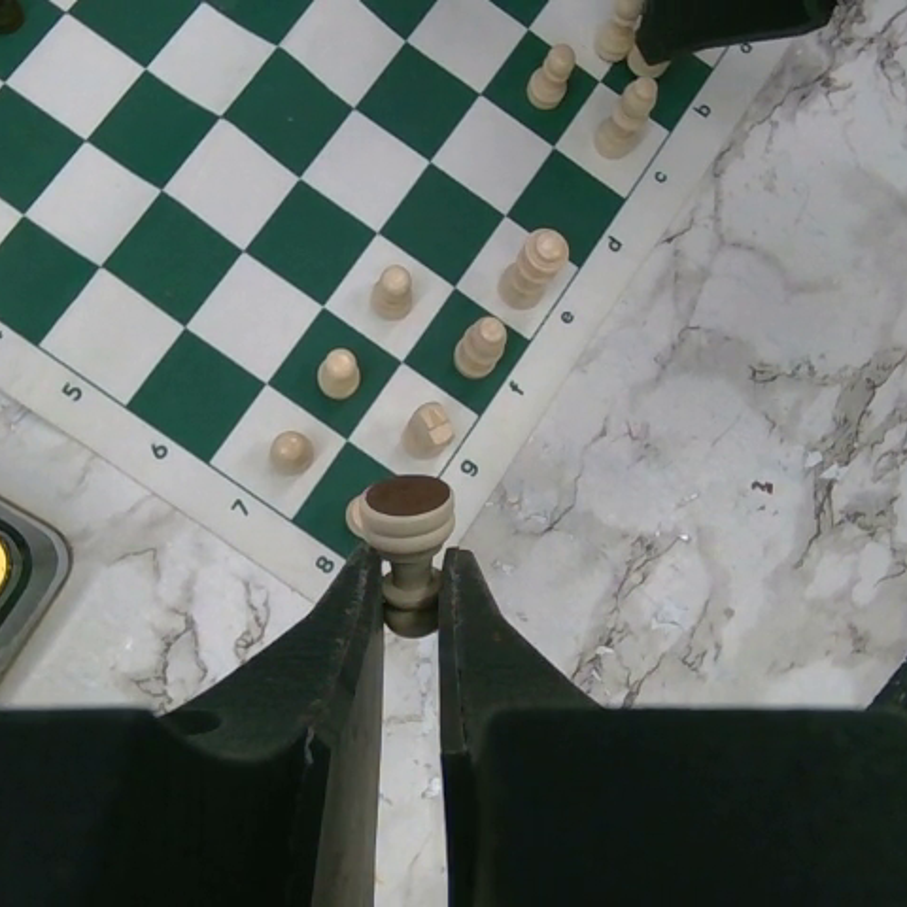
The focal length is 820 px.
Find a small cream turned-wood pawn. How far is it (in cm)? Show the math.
Position in the image: (550, 80)
Opposite edges: (537, 107), (567, 46)
Size in pixels = √((567 − 537)² + (107 − 46)²) = 68 px
Physical size ≈ 2.5 cm
Distance from the camera = focal length × physical size ÷ size in pixels = 820 × 2.5 ÷ 68 = 30.1 cm
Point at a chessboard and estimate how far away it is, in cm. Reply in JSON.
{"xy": [127, 231], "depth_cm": 30.8}
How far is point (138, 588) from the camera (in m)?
0.297
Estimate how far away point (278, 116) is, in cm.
32.1
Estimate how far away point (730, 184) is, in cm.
34.7
